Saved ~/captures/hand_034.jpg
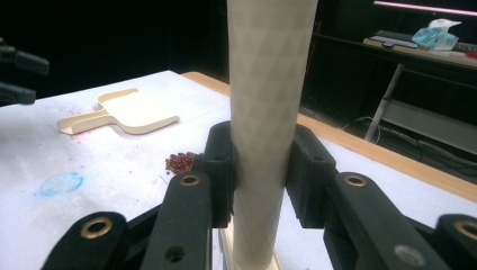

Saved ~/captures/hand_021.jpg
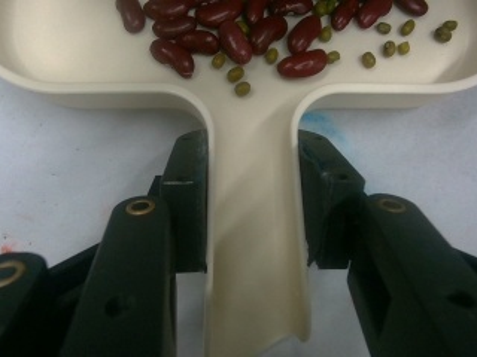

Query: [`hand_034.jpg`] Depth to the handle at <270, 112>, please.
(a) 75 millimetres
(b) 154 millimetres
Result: (a)
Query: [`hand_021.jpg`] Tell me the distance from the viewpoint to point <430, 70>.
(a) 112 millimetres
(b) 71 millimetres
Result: (a)
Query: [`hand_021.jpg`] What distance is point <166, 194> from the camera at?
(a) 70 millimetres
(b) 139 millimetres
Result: (a)
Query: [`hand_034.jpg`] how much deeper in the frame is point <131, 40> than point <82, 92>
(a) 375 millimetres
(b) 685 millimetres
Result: (b)
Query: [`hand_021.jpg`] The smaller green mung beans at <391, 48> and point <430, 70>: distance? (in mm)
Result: 16 millimetres
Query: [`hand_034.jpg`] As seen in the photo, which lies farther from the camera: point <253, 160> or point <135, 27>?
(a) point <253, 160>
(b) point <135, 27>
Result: (b)
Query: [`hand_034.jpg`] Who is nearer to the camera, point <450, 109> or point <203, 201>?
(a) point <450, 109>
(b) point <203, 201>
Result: (b)
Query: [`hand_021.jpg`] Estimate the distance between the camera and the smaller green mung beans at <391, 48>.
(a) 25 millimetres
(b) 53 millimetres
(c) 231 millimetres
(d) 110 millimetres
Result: (d)
